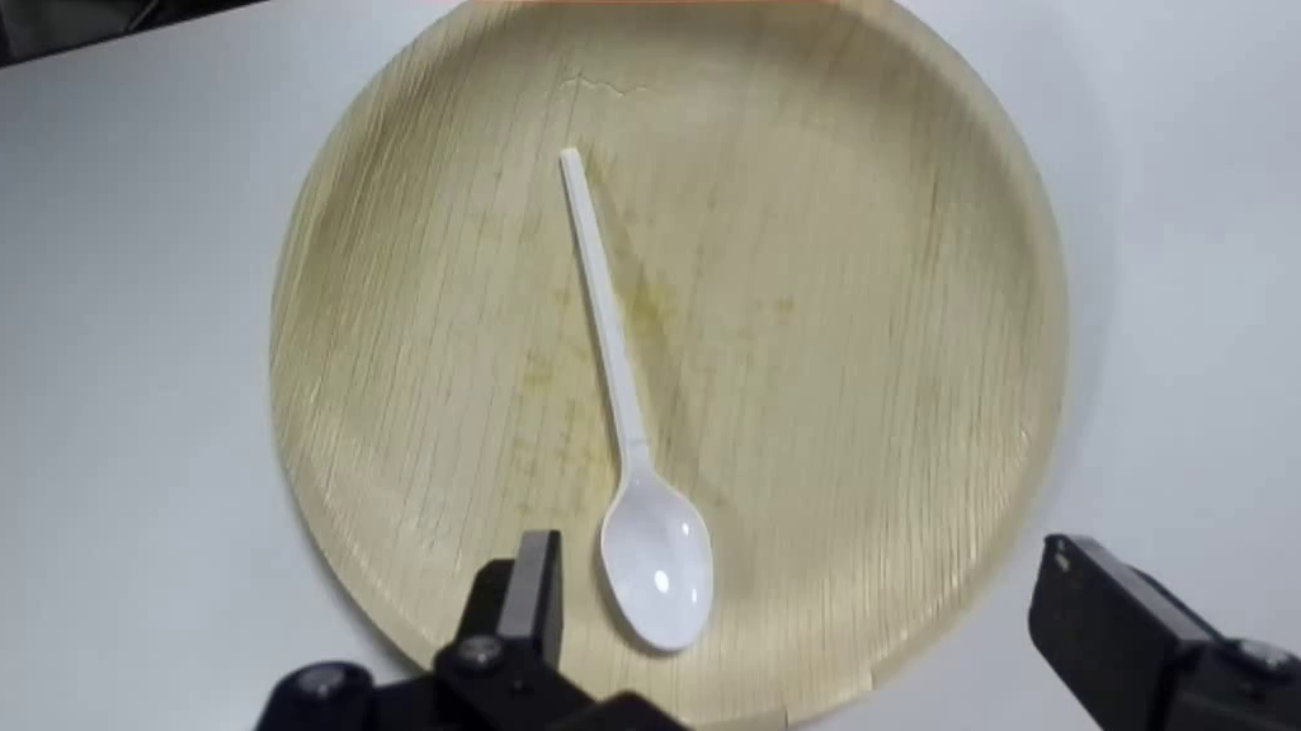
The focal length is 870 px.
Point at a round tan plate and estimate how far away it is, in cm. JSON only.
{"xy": [819, 192], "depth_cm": 28.4}
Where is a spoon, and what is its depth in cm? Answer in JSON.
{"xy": [655, 534], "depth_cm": 29.5}
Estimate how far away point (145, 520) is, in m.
0.290
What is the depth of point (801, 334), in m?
0.293
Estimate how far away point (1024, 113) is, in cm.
28.8
